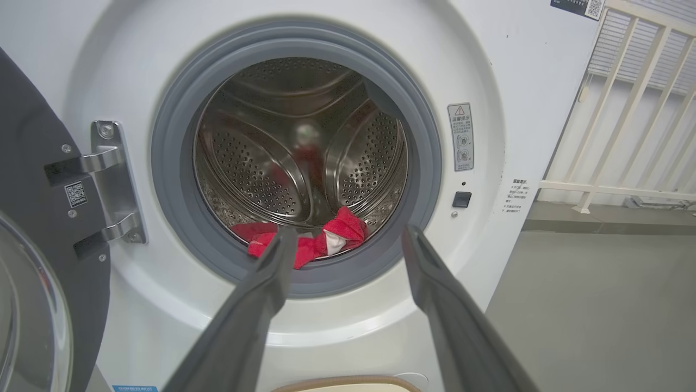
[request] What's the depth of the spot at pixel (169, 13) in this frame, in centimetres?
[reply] 22.1 centimetres
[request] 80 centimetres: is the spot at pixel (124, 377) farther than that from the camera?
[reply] no
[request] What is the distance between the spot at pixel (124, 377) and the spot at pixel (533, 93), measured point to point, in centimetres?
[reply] 65.7 centimetres
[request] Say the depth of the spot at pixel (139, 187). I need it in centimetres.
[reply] 28.0 centimetres
